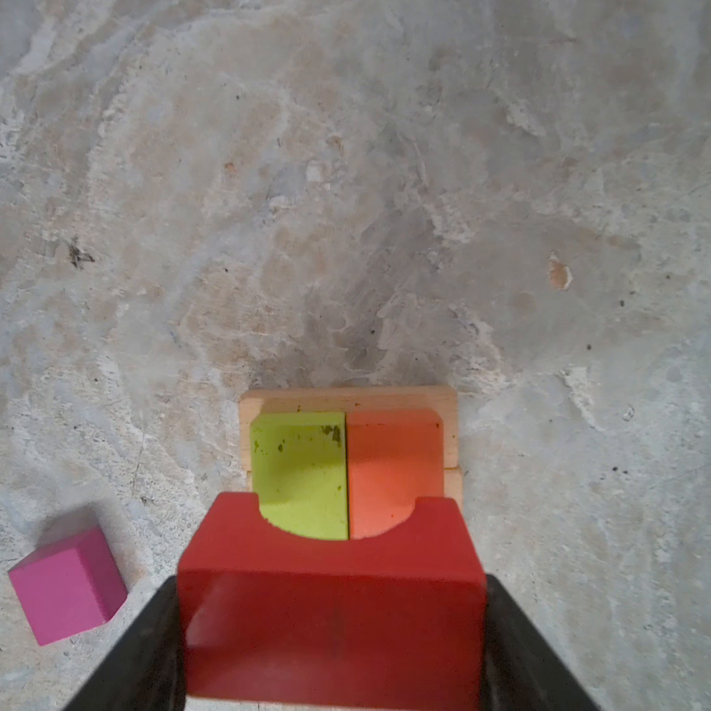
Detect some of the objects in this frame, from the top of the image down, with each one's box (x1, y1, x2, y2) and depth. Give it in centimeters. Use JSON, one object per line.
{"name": "wooden tray", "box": [239, 386, 463, 507], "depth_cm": 14.7}
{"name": "orange block", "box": [346, 410, 444, 539], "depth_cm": 13.4}
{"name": "green block", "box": [250, 412, 349, 540], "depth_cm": 13.6}
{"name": "magenta cube", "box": [8, 526, 127, 646], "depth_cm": 16.1}

